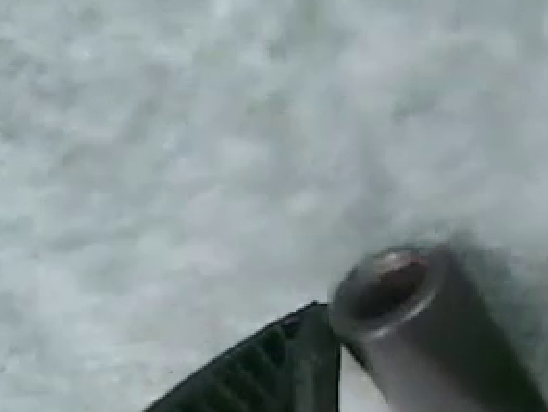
the sleeve at pixel 448,380 observed depth: 11.3 cm
the spot at pixel 410,122 depth: 10.1 cm
point-to-point distance the spot at pixel 323,243–the sleeve at pixel 448,380: 2.5 cm
camera depth of the spot at pixel 118,18: 10.5 cm
lens-to-spot at pixel 381,220 distance: 11.1 cm
d(the spot at pixel 381,220, the spot at pixel 193,341): 4.0 cm
